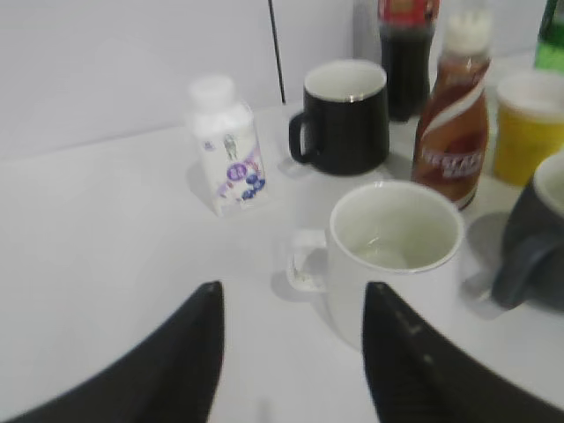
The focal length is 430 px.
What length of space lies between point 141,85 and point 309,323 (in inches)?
14.26

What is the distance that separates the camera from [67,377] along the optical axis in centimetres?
31.3

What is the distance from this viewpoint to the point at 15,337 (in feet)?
1.128

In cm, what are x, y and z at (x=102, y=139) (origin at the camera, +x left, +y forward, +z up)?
(23.0, 55.9, 7.3)

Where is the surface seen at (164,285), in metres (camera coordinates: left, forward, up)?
(0.099, 0.365, -0.075)

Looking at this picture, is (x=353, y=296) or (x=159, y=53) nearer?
(x=353, y=296)

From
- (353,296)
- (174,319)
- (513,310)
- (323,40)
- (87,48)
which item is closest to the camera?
(174,319)

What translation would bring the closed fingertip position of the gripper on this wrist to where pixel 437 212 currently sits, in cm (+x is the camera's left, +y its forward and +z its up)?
(-10.0, 16.7, 2.5)

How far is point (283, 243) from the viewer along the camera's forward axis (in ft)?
1.267

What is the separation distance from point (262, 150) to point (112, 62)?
0.654ft

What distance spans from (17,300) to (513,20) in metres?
0.664

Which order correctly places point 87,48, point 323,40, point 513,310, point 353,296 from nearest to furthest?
point 353,296 < point 513,310 < point 87,48 < point 323,40

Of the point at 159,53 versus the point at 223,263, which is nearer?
the point at 223,263

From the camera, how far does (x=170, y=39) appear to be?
502mm

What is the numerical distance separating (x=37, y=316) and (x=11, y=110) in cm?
27.6

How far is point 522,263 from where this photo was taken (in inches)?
10.62

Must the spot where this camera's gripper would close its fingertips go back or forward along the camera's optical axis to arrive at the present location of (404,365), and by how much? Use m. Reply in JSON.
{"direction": "back", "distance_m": 0.037}

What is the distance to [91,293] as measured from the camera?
36.8cm

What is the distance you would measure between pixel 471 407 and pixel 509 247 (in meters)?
0.280

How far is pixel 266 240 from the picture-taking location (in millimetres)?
392

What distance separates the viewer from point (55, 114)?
52.4 centimetres

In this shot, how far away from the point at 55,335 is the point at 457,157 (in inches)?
13.66

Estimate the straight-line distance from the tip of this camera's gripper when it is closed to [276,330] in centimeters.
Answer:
21.1

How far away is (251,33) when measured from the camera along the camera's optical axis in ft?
1.710

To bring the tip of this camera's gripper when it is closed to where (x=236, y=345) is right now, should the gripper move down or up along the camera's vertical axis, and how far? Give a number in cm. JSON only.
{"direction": "down", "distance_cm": 7.3}

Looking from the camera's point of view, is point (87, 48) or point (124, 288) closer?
point (124, 288)

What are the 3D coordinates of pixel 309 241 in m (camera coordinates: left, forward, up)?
(-0.019, 0.291, -0.030)
